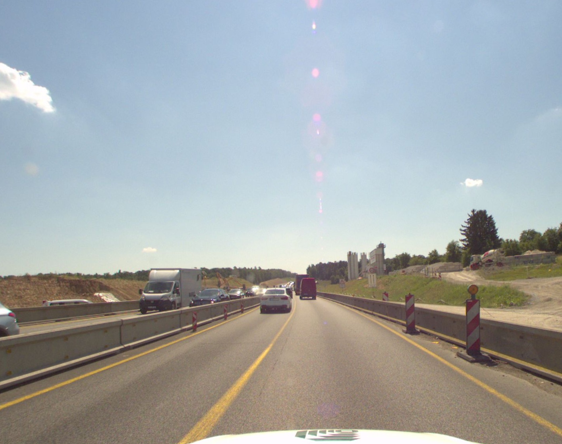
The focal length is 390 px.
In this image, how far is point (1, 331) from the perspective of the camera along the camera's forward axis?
8.02 metres

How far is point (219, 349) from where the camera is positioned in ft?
31.3

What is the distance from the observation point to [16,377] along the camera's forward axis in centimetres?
628

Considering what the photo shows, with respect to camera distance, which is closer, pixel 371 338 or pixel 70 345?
pixel 70 345

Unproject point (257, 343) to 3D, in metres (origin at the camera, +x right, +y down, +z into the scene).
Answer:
(-0.62, 3.27, 10.25)

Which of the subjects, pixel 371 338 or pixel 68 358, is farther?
pixel 371 338

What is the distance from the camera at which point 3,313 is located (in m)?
8.29

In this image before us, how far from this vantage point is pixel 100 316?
22817mm

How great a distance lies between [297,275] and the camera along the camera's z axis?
7524 centimetres

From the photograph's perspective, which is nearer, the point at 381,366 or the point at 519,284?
the point at 381,366

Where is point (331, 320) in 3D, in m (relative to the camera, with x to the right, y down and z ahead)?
(2.29, 4.30, 16.51)

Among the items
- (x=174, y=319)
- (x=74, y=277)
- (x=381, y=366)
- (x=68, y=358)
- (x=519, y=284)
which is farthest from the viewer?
(x=74, y=277)

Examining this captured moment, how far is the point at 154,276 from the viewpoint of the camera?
1054 inches

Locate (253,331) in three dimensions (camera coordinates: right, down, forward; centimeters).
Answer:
(-91, 378, 1326)

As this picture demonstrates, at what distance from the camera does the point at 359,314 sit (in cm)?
1952

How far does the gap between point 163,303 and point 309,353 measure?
18.4 m

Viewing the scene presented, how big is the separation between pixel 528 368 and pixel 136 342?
899 centimetres

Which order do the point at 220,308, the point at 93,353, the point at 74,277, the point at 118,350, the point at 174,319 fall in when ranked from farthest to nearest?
the point at 74,277
the point at 220,308
the point at 174,319
the point at 118,350
the point at 93,353

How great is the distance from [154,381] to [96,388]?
2.77 feet

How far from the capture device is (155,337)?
11250mm

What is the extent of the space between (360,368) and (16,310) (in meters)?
7.52

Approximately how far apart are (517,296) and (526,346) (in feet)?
77.9

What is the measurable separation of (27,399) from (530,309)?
23.3 metres
